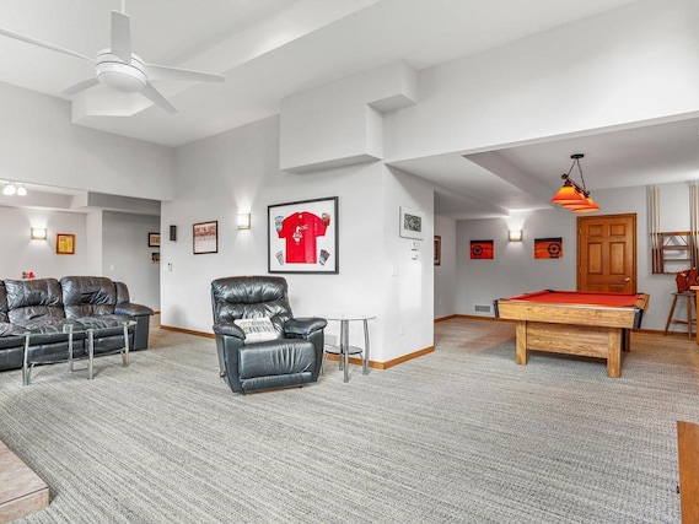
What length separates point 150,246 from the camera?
31.9ft

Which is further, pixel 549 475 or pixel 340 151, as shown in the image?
pixel 340 151

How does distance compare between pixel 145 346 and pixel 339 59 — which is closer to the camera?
pixel 339 59

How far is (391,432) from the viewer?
3008 mm

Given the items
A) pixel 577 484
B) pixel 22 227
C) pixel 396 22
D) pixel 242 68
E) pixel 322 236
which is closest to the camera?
pixel 577 484

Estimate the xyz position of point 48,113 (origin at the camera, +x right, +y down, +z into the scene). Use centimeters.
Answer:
(-404, -200, 562)

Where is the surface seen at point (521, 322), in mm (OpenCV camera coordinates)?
(2021, 710, 5162)

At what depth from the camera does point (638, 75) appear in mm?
3461

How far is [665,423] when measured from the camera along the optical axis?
10.7 feet

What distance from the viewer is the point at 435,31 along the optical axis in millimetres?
3784

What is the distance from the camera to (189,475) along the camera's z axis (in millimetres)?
2367

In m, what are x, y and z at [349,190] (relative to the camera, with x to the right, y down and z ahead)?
(-0.01, -0.84, 5.10)

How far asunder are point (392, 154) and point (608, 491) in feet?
11.6

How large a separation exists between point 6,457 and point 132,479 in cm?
74

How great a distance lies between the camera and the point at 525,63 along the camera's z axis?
3.96 metres

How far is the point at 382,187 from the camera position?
483cm

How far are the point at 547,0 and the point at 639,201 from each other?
5753mm

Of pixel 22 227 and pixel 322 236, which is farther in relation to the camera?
pixel 22 227

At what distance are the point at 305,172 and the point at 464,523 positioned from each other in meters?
4.30

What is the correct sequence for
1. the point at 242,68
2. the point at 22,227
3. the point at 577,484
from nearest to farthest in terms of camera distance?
1. the point at 577,484
2. the point at 242,68
3. the point at 22,227

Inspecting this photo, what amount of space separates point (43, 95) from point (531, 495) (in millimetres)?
6914

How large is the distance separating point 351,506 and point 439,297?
23.9 feet

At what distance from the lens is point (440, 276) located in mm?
9224
